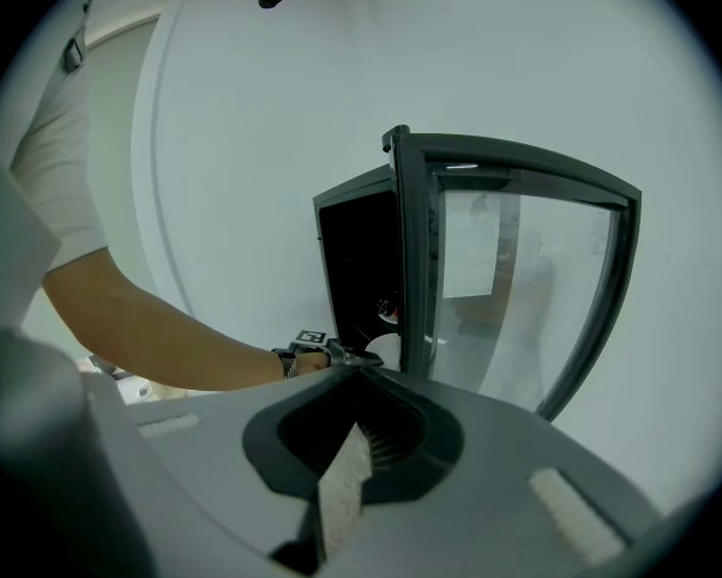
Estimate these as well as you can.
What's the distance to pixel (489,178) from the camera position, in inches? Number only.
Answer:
4.5
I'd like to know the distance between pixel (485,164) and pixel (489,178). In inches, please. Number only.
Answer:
0.5
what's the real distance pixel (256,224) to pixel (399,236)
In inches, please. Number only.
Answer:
26.1
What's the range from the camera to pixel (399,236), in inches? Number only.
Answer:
5.4
